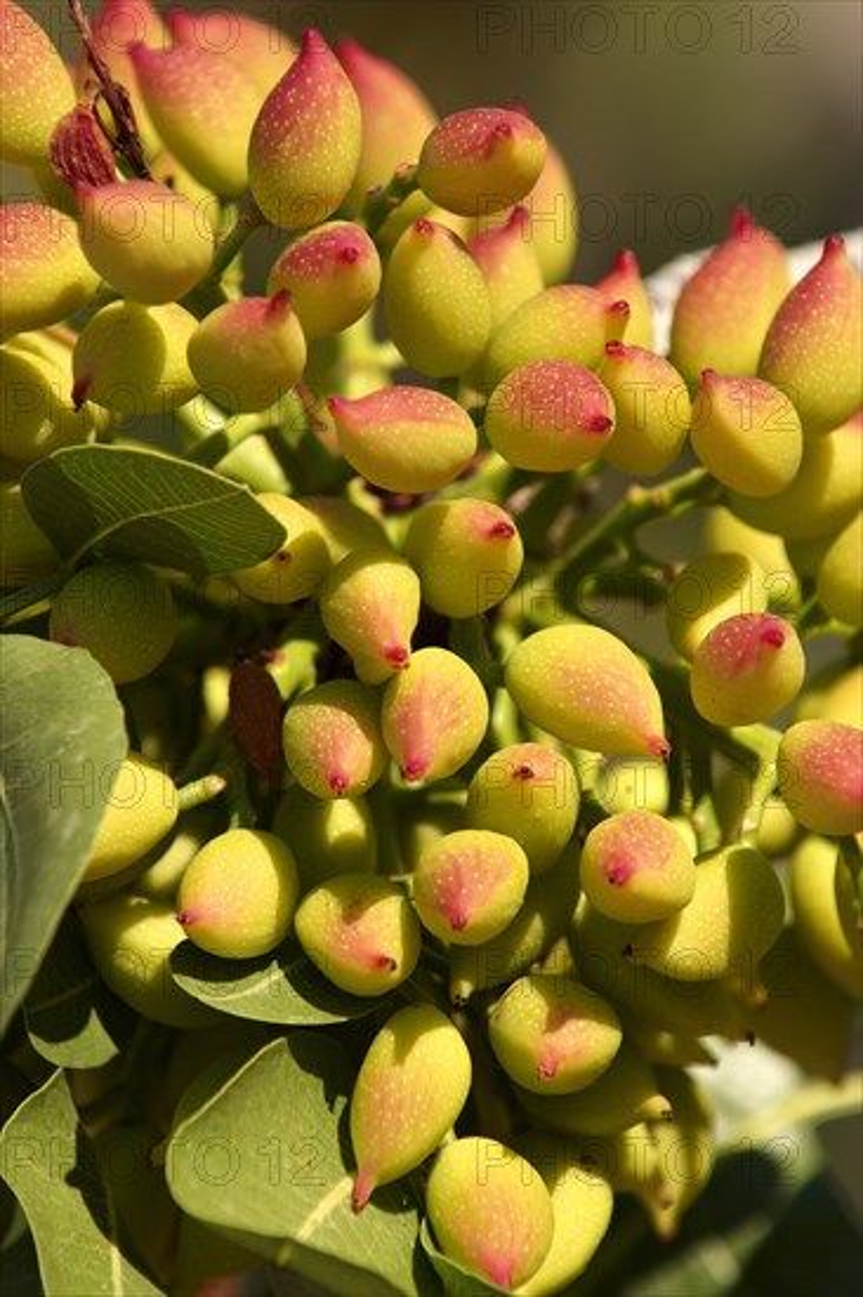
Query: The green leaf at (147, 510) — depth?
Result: About 12 inches
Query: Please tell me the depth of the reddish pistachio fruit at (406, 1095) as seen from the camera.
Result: About 11 inches
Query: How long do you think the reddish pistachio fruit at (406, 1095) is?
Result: About 1 inch
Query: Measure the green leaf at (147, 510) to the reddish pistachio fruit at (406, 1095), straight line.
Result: About 3 inches
